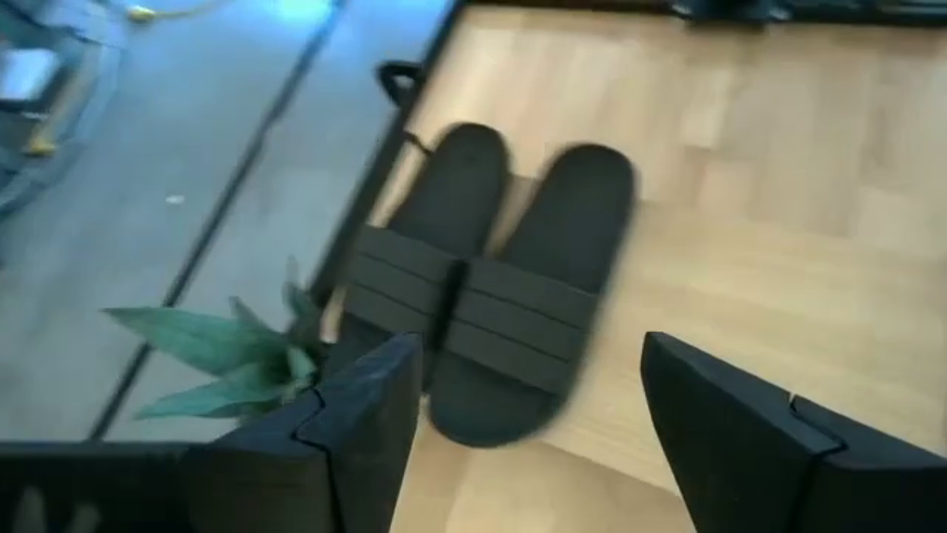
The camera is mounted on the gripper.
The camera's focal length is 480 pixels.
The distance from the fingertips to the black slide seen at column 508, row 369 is eight inches.
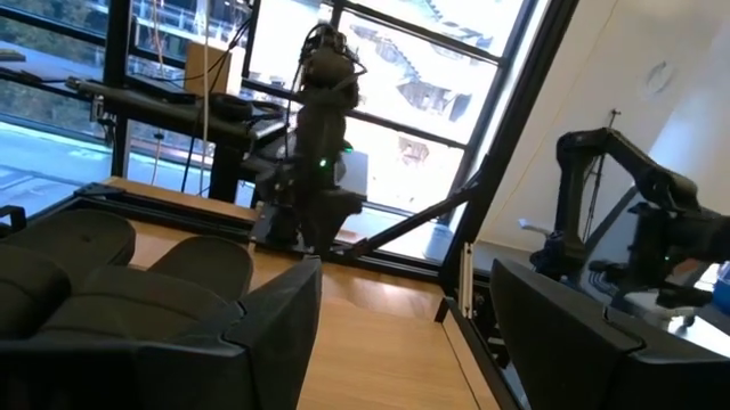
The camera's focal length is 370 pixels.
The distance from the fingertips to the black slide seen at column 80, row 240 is twelve inches.
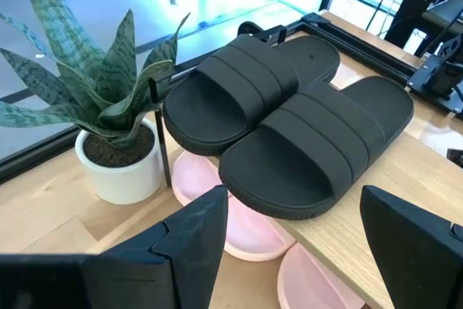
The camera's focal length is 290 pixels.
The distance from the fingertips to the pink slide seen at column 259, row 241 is eleven inches.
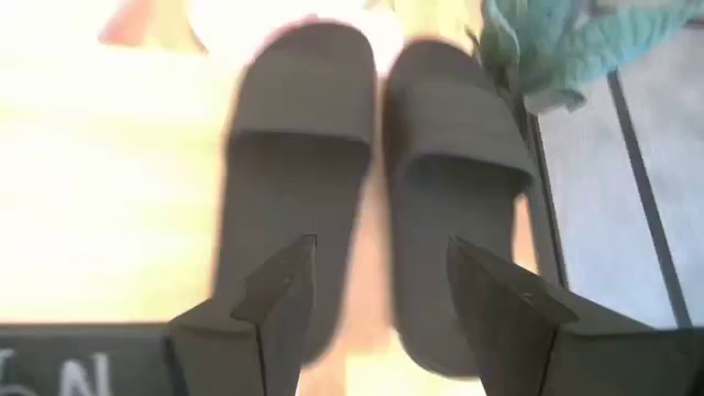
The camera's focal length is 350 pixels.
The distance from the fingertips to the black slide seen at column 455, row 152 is five inches.
